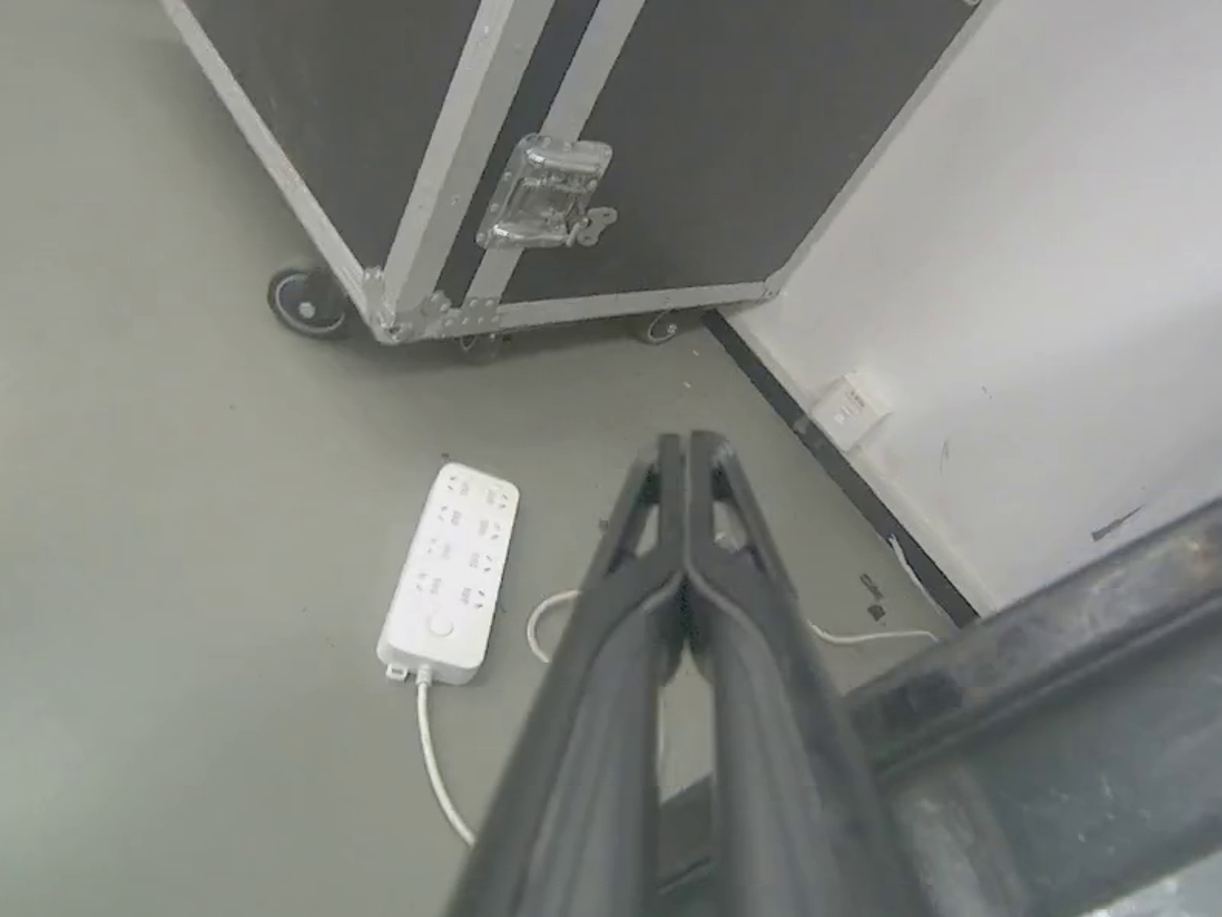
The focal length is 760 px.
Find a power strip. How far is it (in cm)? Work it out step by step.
Location: (435, 630)
Opposite edges: (405, 564), (497, 596)
Span in pixels = √((497 - 405)² + (596 - 564)²) = 97 px
Actual span ≈ 9.7 cm
Distance = focal length · actual span / span in pixels = 760 · 9.7 / 97 = 76.0 cm
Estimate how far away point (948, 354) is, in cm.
122.8
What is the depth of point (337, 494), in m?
0.81
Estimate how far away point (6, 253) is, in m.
0.82
